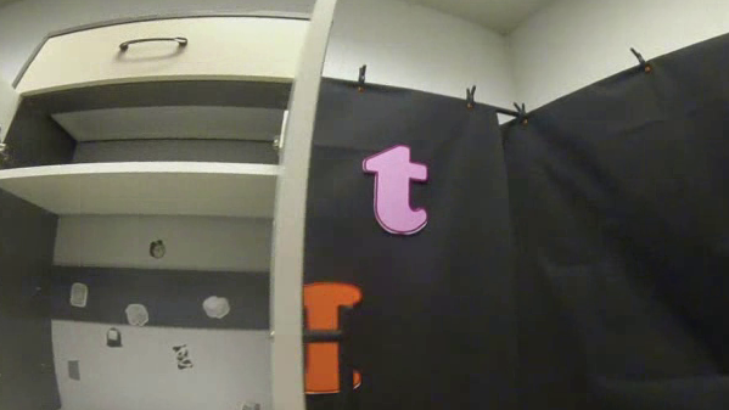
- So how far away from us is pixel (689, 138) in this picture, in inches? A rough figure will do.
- 24 in.
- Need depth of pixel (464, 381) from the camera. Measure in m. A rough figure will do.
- 0.89 m.
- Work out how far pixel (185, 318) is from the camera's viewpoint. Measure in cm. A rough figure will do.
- 66 cm.
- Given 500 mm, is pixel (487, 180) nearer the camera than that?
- No.
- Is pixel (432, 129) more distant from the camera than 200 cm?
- No.
